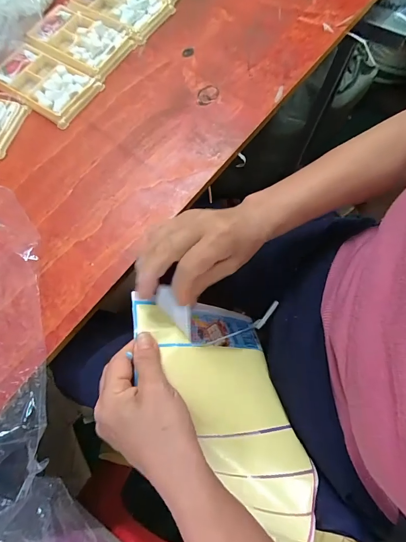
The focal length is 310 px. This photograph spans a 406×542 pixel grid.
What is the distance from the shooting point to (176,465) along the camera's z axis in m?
0.203

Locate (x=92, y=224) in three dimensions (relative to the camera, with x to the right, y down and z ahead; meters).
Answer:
(-0.119, -0.051, 0.330)

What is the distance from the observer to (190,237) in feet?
0.827

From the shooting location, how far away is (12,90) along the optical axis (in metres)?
0.375

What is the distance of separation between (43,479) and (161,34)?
517 mm

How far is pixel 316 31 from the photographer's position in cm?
39.9

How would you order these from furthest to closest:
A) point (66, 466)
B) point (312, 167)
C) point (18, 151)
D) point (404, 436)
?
point (66, 466) > point (18, 151) > point (312, 167) > point (404, 436)

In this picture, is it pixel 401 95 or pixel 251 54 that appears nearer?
pixel 251 54

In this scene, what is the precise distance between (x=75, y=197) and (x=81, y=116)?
110 millimetres

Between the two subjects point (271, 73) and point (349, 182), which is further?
point (271, 73)

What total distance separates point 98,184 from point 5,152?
0.127m

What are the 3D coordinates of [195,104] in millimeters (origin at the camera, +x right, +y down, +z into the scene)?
(-10, -203, 374)

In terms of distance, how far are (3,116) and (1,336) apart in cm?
26.0

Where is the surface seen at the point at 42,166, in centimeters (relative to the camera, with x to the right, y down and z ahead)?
(-18.8, -12.2, 35.4)

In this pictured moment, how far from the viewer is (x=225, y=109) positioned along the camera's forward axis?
1.211 ft

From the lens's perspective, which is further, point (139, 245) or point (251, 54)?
point (251, 54)

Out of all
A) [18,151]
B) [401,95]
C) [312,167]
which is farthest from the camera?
[401,95]

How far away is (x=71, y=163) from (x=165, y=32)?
22.4 centimetres

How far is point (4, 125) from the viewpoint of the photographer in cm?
35.8

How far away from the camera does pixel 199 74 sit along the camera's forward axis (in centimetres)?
38.2

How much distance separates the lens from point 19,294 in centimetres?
30.8

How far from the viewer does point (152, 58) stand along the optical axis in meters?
0.396

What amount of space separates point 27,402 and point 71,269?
0.128m
